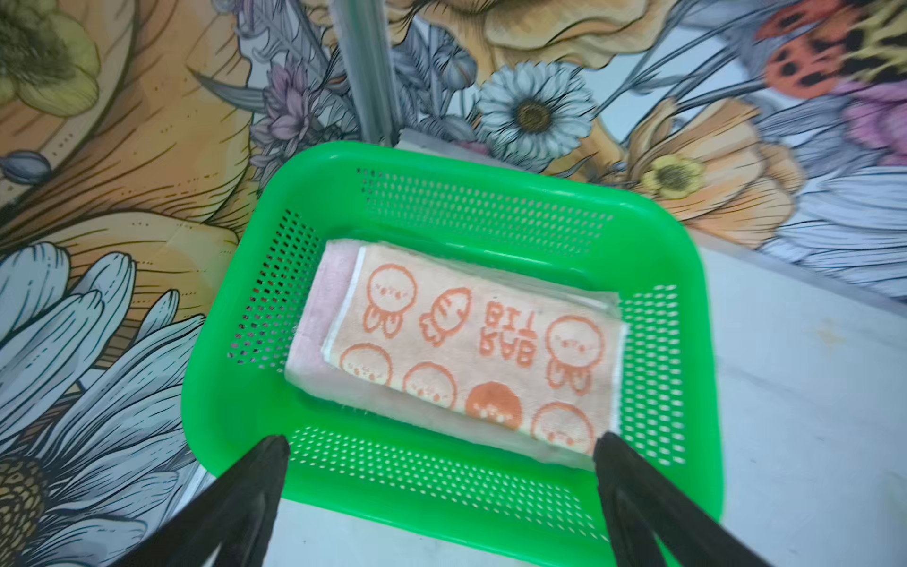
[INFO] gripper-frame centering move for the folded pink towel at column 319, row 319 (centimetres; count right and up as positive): -11.4, -8.5
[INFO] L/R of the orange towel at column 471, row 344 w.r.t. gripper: right
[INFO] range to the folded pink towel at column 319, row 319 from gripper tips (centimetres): 24.0
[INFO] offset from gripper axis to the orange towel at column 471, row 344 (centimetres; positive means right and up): 3.0, -10.1
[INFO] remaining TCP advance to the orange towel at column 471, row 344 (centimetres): 17.7
